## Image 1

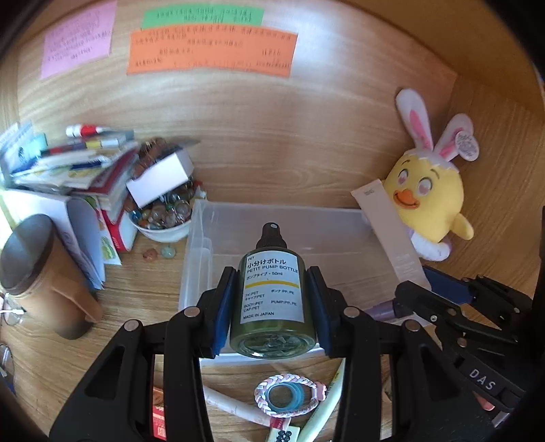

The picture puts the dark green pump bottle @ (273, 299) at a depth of 8 cm.
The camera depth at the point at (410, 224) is 25 cm.
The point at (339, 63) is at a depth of 21 cm.
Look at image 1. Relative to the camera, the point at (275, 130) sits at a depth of 27 cm.
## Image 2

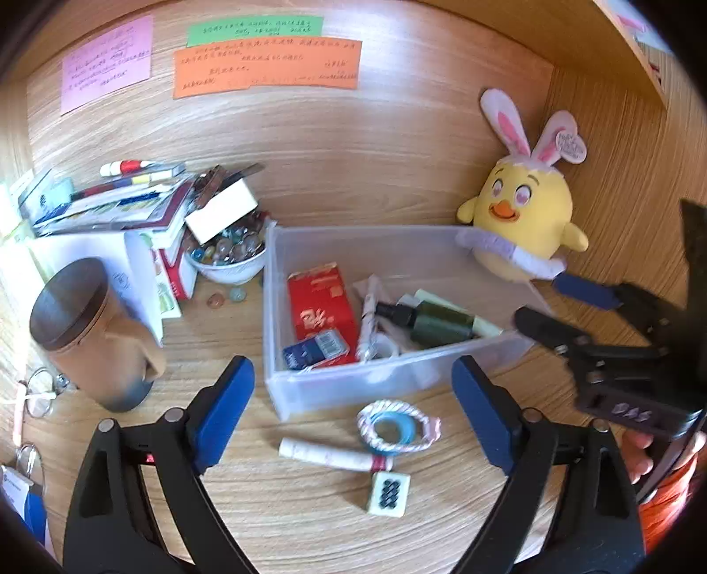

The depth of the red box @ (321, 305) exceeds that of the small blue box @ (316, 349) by 4 cm.
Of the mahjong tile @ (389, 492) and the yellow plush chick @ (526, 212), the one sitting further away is the yellow plush chick.
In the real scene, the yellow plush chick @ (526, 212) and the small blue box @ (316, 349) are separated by 29 cm, point to point.
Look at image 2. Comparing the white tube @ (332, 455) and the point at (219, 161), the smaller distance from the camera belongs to the white tube @ (332, 455).
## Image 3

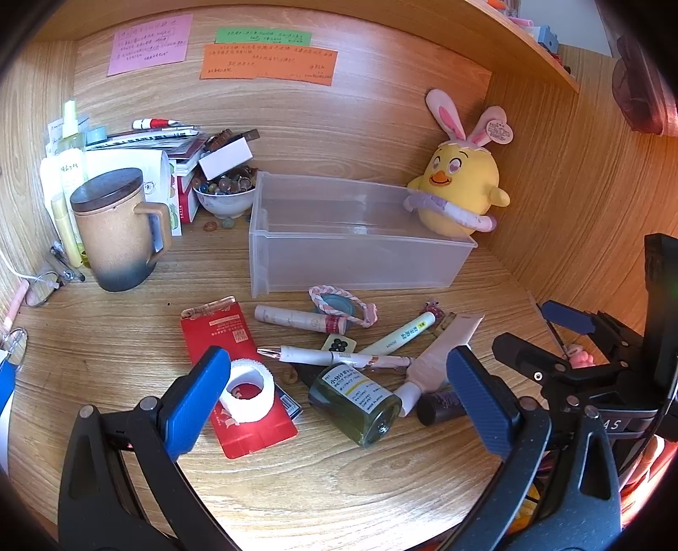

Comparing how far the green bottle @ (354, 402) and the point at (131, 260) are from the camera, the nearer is the green bottle @ (354, 402).
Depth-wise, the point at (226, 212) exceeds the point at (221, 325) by 14 cm.
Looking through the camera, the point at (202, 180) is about 31 cm away.
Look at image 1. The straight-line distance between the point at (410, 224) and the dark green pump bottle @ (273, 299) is 26 cm.
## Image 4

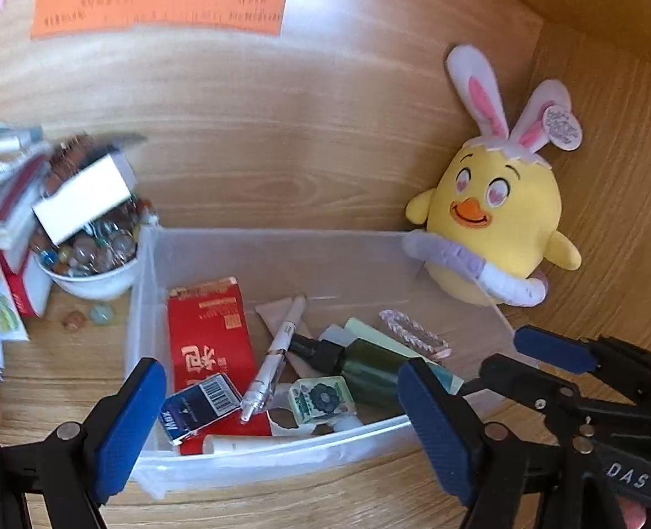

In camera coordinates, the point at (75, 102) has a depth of 20 cm.
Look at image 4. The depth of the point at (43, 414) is 15 cm.
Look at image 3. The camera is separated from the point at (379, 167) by 46 cm.
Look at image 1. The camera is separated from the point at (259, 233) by 26 cm.
